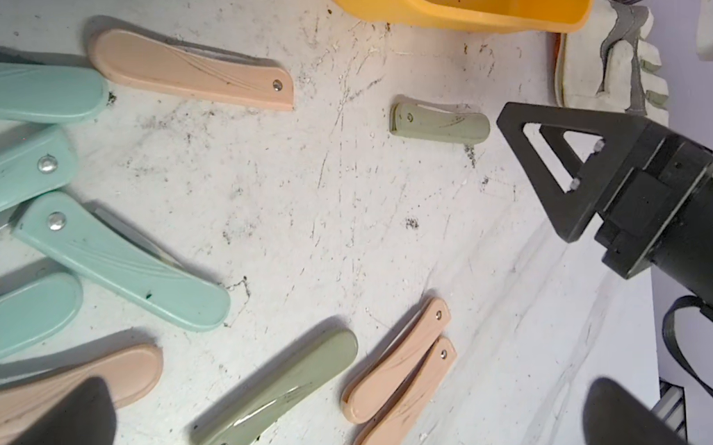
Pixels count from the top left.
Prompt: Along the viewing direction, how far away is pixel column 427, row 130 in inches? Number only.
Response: 12.9

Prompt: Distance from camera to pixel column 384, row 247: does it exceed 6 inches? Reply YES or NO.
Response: YES

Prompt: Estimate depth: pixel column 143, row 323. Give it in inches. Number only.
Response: 8.7

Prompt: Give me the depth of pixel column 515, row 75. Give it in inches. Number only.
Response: 15.7

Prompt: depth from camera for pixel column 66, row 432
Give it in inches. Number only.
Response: 3.4

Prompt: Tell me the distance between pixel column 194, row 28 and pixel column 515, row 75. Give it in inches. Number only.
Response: 11.2

